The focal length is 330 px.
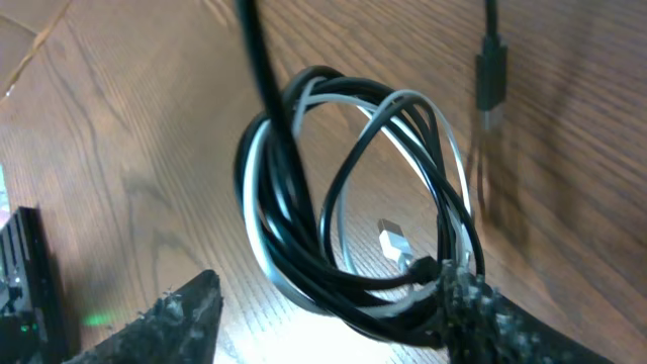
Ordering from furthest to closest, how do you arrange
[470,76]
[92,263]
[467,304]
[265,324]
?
[92,263] > [265,324] > [470,76] > [467,304]

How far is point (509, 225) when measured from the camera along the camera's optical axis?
0.664 feet

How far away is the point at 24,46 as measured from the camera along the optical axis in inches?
25.18

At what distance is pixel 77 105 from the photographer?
51.1 centimetres

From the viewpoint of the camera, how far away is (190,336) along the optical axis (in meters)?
0.08

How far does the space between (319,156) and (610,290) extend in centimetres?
20.3

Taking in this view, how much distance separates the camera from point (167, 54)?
16.87 inches

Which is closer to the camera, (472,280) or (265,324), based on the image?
(472,280)

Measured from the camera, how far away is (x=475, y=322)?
0.238 ft

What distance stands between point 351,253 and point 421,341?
0.14 meters

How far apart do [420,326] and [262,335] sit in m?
0.19

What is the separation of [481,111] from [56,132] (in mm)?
612

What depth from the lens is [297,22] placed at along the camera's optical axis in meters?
0.33

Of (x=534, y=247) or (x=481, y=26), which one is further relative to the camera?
(x=481, y=26)

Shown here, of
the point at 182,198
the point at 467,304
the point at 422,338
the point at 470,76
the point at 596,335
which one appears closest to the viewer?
the point at 467,304

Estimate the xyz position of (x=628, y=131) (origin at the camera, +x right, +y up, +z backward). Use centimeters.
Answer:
(17.7, 2.8, -18.7)

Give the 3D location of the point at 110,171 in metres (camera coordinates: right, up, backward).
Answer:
(-0.270, 0.012, -0.419)

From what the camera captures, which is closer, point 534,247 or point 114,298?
point 534,247

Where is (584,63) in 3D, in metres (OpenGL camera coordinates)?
(0.167, 0.074, -0.206)

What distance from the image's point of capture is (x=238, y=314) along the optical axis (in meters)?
0.28

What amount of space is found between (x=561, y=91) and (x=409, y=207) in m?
0.12

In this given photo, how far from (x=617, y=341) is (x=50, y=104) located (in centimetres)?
76.0

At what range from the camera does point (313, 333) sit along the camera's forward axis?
0.24 metres
